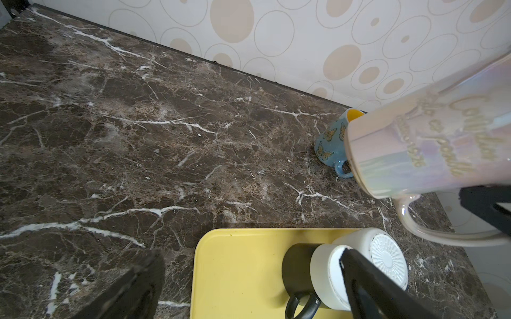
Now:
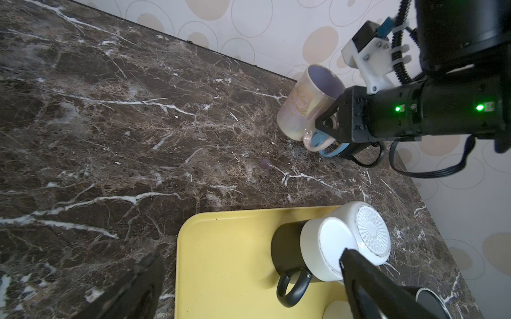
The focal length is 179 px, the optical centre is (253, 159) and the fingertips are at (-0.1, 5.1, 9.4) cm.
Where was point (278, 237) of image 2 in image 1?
[289, 258]
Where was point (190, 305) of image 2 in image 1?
[203, 316]
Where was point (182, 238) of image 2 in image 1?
[199, 251]
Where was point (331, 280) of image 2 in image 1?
[339, 309]
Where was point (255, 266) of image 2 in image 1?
[266, 284]
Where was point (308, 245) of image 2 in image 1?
[318, 271]
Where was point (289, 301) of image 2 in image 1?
out of view
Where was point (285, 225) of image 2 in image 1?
[297, 246]
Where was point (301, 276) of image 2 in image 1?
[309, 301]
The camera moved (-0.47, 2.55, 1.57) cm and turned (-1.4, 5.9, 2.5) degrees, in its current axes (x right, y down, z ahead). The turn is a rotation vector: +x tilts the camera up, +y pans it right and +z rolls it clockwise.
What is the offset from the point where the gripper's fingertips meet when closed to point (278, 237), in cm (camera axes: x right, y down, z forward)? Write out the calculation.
Same point in image 1: (289, 258)
Lens distortion: small, but non-square pixels can throw off triangulation
Depth ≈ 29.3 cm
Right of the camera ≈ 4.1 cm
Down from the camera ≈ 12.0 cm
Offset = (right, down, depth) - fingertips = (4.1, 12.0, 29.3) - (-0.1, 5.1, 9.4) = (4.2, 6.9, 19.9) cm
Between the fingers? no
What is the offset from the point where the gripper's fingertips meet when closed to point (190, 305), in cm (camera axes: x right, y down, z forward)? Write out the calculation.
Same point in image 1: (203, 316)
Lens distortion: small, but non-square pixels can throw off triangulation
Depth ≈ 22.1 cm
Right of the camera ≈ -7.8 cm
Down from the camera ≈ 16.9 cm
Offset = (right, down, depth) - fingertips = (-7.8, 16.9, 22.1) - (-0.1, 5.1, 9.4) = (-7.7, 11.8, 12.7) cm
Between the fingers? no
